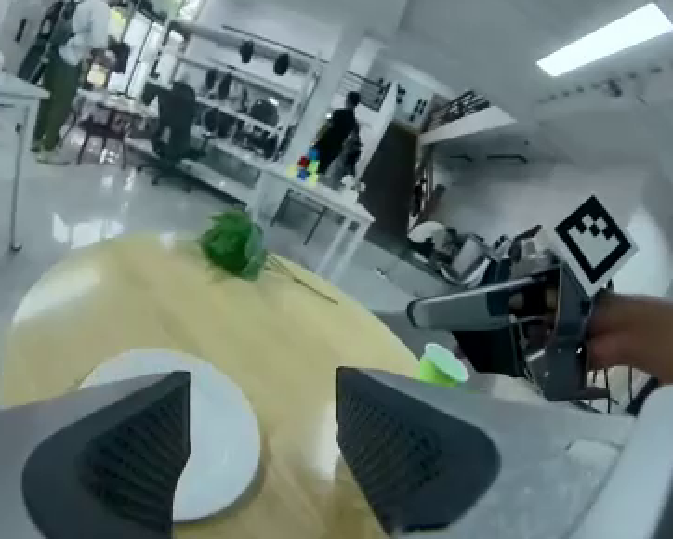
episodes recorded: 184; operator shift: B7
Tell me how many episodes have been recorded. 184 episodes have been recorded.
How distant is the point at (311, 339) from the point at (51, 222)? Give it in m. 1.77
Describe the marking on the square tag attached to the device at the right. It has a black-and-white pattern of blocky squares inside a thick black border, like a fiducial marker.
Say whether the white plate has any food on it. No food can be seen on the part of the plate that is in view.
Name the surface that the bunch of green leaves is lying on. a light wooden round table
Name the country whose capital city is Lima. Peru
